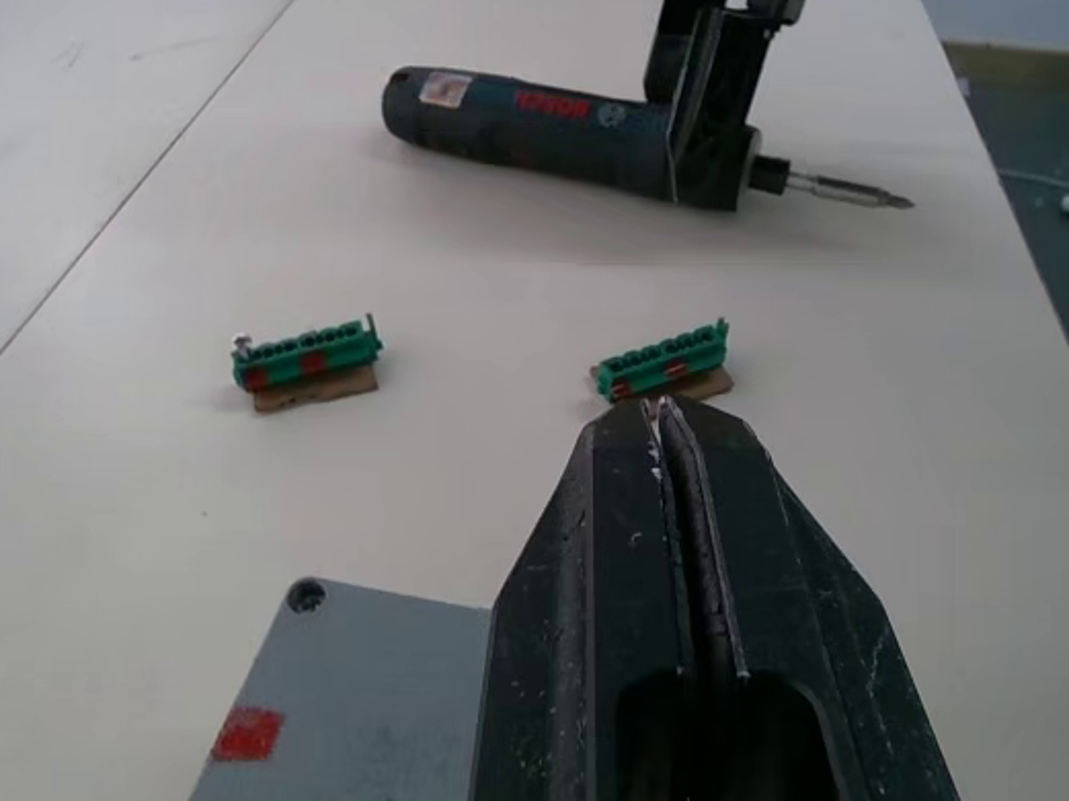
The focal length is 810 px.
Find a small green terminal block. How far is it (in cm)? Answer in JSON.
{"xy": [632, 372], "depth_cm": 26.8}
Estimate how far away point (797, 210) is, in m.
0.35
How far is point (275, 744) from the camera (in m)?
0.14
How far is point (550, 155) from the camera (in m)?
0.35
